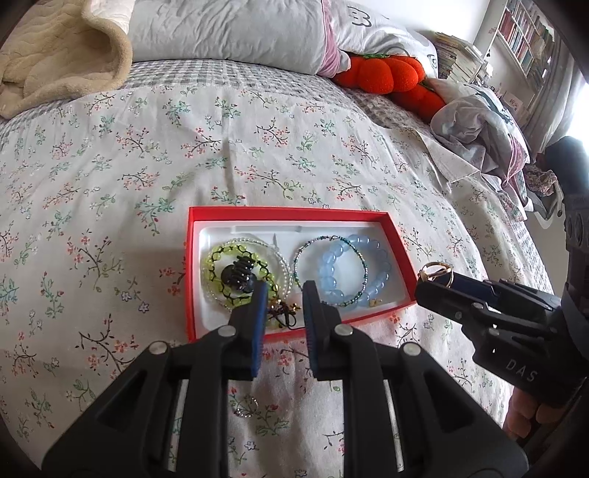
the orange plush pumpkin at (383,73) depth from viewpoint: 0.539 m.
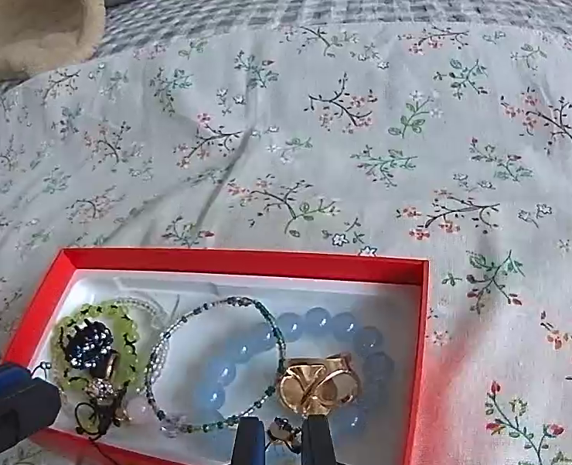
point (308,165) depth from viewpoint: 0.331 m.
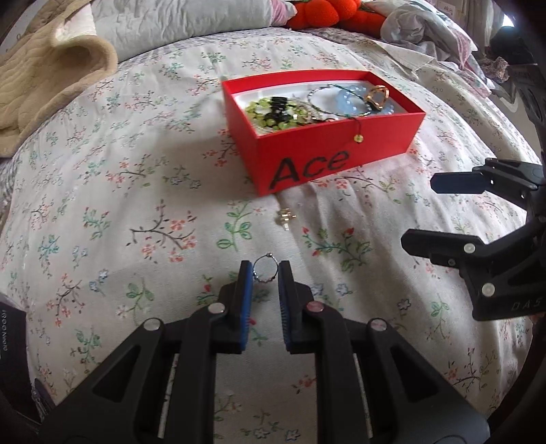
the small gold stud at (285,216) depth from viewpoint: 0.156 m.
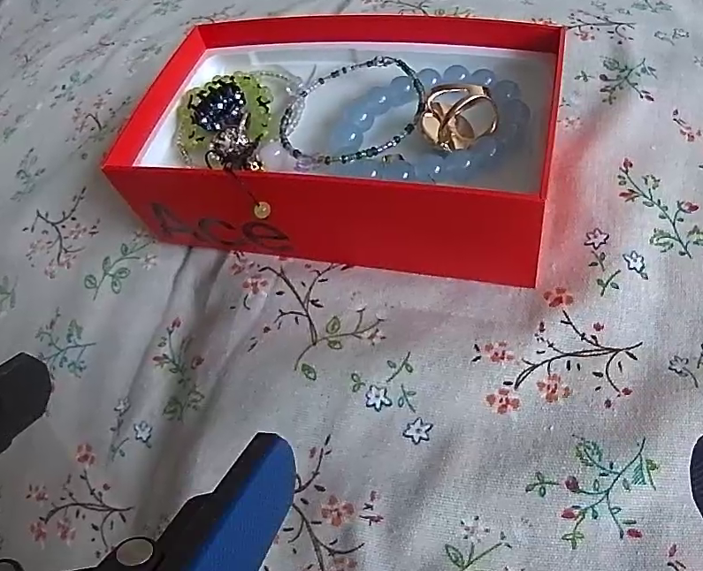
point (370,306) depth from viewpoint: 0.210 m.
